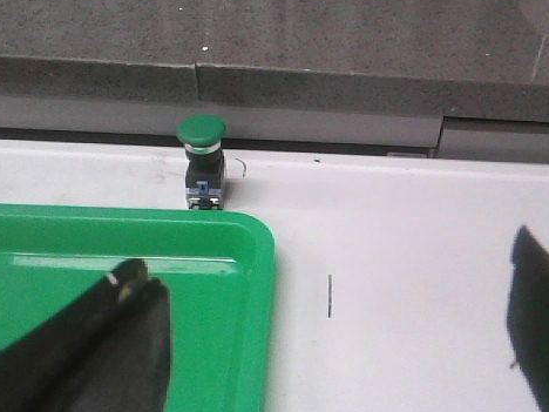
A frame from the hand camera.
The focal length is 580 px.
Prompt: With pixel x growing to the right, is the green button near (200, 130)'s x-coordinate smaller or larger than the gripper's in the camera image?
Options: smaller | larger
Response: smaller

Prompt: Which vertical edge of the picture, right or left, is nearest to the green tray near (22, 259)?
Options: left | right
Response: left

